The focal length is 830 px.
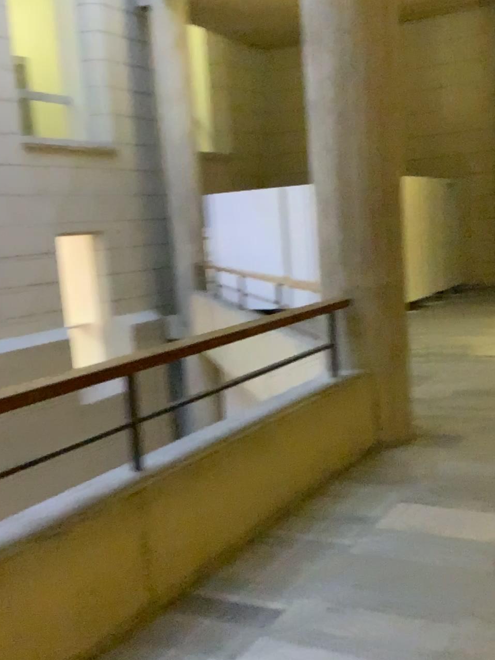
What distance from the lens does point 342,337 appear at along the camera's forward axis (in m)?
4.85

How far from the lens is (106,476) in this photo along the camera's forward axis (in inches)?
118

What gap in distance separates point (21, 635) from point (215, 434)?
4.41ft

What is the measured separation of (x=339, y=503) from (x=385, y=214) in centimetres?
181

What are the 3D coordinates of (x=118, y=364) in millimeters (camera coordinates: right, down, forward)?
(-470, 127, 3020)

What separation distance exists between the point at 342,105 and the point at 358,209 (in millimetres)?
590

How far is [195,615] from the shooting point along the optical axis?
2939 mm

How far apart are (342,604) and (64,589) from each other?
3.24 feet

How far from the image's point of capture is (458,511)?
12.4ft

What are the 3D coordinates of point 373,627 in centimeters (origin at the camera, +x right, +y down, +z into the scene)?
(43, 101, 275)

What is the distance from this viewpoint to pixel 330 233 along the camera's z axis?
15.8ft

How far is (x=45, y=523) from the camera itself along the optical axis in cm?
266

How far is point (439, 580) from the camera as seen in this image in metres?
3.07

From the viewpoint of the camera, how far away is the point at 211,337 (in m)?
3.46

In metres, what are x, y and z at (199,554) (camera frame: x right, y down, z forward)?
(-0.20, 0.93, 3.39)

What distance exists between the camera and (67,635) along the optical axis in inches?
106
